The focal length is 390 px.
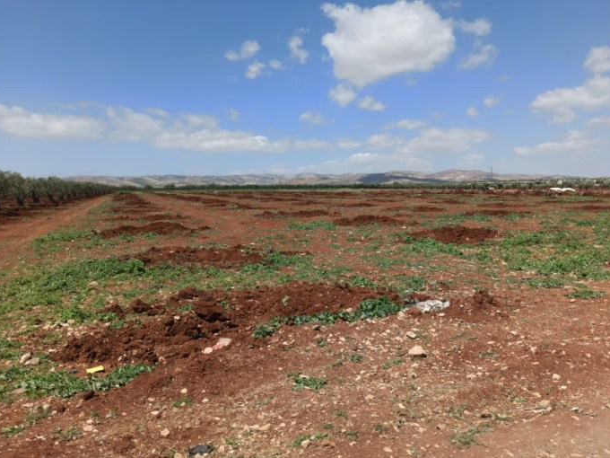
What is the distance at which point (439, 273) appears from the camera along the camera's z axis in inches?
491

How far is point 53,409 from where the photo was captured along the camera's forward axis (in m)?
5.80

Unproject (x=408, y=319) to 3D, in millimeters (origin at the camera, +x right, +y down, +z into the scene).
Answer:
(2308, 2006, 8593)

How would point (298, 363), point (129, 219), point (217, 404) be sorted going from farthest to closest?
point (129, 219) > point (298, 363) > point (217, 404)

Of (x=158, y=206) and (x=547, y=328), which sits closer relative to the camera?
(x=547, y=328)

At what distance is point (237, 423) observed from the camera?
5.33 metres

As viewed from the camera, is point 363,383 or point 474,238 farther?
point 474,238

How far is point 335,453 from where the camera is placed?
4.60 m

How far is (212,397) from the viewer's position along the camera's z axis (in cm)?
602

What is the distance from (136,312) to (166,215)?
25.5 metres

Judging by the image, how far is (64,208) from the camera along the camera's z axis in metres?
50.5

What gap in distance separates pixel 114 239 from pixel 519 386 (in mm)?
20560

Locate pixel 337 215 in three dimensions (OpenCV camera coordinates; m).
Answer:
(2.82, -1.18, 33.17)

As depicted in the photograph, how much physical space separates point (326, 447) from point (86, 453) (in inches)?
115

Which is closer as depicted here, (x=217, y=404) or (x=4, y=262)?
(x=217, y=404)

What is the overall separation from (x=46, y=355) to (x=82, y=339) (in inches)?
25.1

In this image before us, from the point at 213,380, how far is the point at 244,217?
26.6 metres

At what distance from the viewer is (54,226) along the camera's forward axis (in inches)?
1123

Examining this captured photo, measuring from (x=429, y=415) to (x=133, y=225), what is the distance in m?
25.5

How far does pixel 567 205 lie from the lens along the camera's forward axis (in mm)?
37093

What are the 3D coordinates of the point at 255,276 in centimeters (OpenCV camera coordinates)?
(-162, 155, 1285)

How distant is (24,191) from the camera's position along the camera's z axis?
51343 millimetres

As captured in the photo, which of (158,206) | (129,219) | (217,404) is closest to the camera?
(217,404)
